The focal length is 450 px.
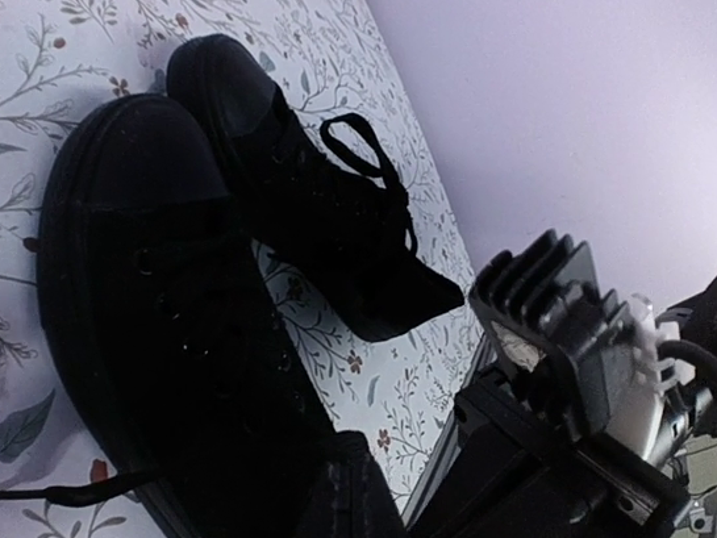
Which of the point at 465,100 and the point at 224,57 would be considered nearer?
the point at 224,57

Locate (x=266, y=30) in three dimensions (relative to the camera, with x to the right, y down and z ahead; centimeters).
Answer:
(-7.7, -20.0, 33.6)

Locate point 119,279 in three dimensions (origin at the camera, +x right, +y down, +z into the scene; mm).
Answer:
(-75, 4, 128)

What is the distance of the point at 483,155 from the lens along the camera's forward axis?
0.727 meters

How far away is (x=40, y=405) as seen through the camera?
11.8cm

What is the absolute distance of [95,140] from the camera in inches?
5.12

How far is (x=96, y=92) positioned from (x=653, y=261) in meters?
0.790

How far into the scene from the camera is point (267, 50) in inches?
12.98

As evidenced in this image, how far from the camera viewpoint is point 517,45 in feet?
2.200

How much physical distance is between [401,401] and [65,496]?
276 mm

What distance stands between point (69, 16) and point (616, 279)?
2.614 ft

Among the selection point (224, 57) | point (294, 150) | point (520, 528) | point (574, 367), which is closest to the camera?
point (574, 367)

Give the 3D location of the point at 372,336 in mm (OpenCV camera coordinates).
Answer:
(10, 48, 320)

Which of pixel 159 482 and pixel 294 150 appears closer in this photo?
pixel 159 482

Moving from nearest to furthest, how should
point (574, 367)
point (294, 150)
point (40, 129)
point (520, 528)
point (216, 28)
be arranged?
point (574, 367)
point (520, 528)
point (40, 129)
point (294, 150)
point (216, 28)

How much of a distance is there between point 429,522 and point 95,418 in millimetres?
113

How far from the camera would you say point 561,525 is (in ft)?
0.358

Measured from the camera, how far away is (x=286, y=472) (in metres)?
0.147

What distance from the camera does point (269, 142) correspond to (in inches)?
8.30

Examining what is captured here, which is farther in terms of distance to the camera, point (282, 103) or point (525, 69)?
point (525, 69)

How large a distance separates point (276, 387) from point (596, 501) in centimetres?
11.5

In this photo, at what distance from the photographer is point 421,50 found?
73.5 cm

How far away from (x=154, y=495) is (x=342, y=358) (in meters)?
0.177
